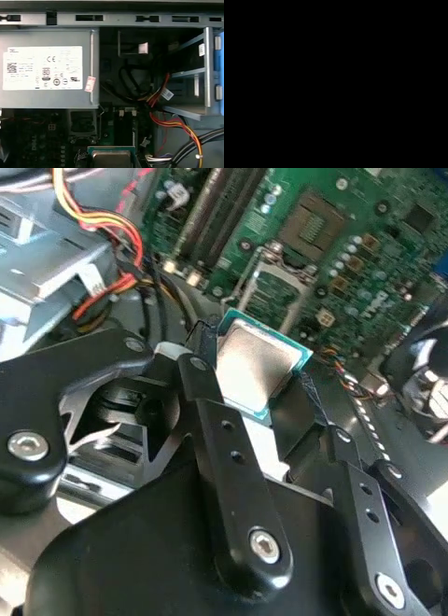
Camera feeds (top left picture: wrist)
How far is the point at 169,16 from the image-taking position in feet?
0.624

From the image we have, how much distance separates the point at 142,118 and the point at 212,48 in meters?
0.175

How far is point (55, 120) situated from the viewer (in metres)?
0.327

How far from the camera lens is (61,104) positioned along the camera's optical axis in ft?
0.623

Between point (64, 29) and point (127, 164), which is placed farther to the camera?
point (64, 29)

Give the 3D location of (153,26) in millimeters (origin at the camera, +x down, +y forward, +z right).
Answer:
(-56, 190, 40)

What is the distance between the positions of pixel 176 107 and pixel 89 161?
0.171 metres

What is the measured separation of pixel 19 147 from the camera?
32.2cm

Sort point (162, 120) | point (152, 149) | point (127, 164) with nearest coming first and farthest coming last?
point (127, 164), point (162, 120), point (152, 149)

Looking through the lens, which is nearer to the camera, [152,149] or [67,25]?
[67,25]

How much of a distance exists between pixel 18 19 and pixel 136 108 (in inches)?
8.82

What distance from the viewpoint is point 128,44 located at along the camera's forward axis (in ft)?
0.657

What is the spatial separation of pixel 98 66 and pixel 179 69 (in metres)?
0.135

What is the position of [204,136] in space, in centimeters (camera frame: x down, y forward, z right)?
(6.8, 25.8, 12.1)

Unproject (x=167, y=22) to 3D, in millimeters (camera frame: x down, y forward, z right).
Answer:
(-59, 190, 54)

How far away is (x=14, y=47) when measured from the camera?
188 mm

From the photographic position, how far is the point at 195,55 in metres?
0.229

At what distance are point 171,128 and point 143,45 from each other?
20.2 cm

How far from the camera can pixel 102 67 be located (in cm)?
34.3

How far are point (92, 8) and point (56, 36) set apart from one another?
45 millimetres

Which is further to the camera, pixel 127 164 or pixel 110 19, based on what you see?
pixel 110 19

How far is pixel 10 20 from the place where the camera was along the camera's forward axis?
179 mm

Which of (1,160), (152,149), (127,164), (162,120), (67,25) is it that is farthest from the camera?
(152,149)
